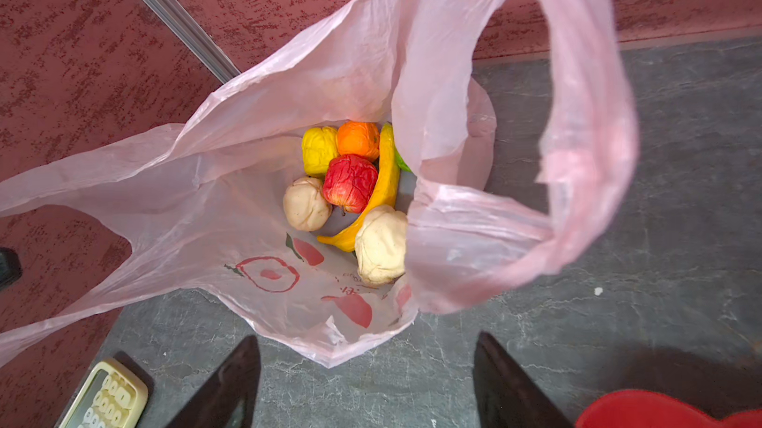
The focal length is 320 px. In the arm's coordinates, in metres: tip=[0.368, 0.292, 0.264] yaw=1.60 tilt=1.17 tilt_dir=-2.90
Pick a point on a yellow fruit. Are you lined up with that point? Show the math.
Yellow fruit: at (319, 150)
Where the gripper would land, going straight down: (486, 403)
Offset right in the picture ≈ -0.126 m
Offset up in the picture ≈ 0.244 m
Picture right, in the arm's axes = (cos(yaw), sin(yaw)) = (cos(1.60), sin(1.60)) = (-0.029, 1.000)
Picture up, in the arm's axes = (-sin(yaw), cos(yaw)) = (-1.000, -0.029)
Move = offset right · picture right + offset up · picture up = -0.126 · (-0.029, 1.000) + 0.244 · (-1.000, -0.029) = (-0.240, -0.133) m
Goal = tip + move = (0.368, 0.292) + (-0.240, -0.133) = (0.128, 0.159) m
Length of the move = √((-0.240)² + (-0.133)²) = 0.274 m
Lined up (within 0.02 m)? 0.274 ≥ 0.02, so no
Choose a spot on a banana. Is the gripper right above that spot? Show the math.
Banana: at (383, 188)
Where the gripper would land, going straight down: (486, 403)
Offset right in the picture ≈ -0.053 m
Offset up in the picture ≈ 0.180 m
Picture right, in the arm's axes = (cos(yaw), sin(yaw)) = (cos(1.60), sin(1.60)) = (-0.029, 1.000)
Picture up, in the arm's axes = (-sin(yaw), cos(yaw)) = (-1.000, -0.029)
Move = offset right · picture right + offset up · picture up = -0.053 · (-0.029, 1.000) + 0.180 · (-1.000, -0.029) = (-0.178, -0.058) m
Goal = tip + move = (0.368, 0.292) + (-0.178, -0.058) = (0.190, 0.234) m
Length of the move = √((-0.178)² + (-0.058)²) = 0.187 m
Lined up (within 0.02 m)? 0.187 ≥ 0.02, so no
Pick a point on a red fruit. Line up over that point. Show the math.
Red fruit: at (350, 183)
Where the gripper would land, going straight down: (486, 403)
Offset right in the picture ≈ -0.088 m
Offset up in the picture ≈ 0.190 m
Picture right, in the arm's axes = (cos(yaw), sin(yaw)) = (cos(1.60), sin(1.60)) = (-0.029, 1.000)
Picture up, in the arm's axes = (-sin(yaw), cos(yaw)) = (-1.000, -0.029)
Move = offset right · picture right + offset up · picture up = -0.088 · (-0.029, 1.000) + 0.190 · (-1.000, -0.029) = (-0.187, -0.094) m
Goal = tip + move = (0.368, 0.292) + (-0.187, -0.094) = (0.181, 0.198) m
Length of the move = √((-0.187)² + (-0.094)²) = 0.209 m
Lined up already (within 0.02 m)? 0.209 ≥ 0.02, so no
